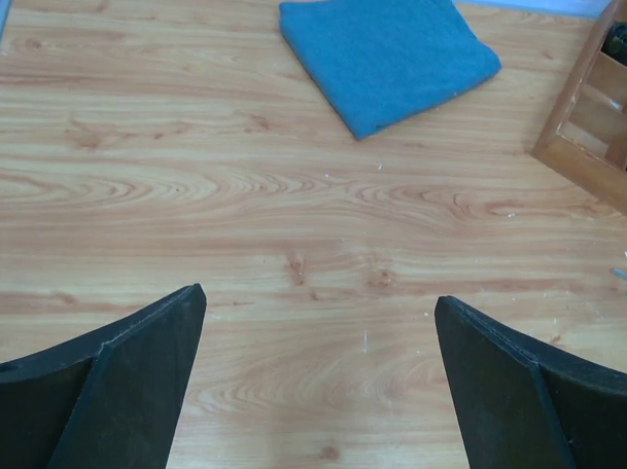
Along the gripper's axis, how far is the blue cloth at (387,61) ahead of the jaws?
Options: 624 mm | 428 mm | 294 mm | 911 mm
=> 428 mm
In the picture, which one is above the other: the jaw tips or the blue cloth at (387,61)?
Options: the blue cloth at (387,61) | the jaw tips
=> the blue cloth at (387,61)
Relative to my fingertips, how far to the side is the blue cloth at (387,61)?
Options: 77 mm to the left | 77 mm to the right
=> 77 mm to the right
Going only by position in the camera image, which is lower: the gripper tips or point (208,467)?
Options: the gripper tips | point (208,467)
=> point (208,467)
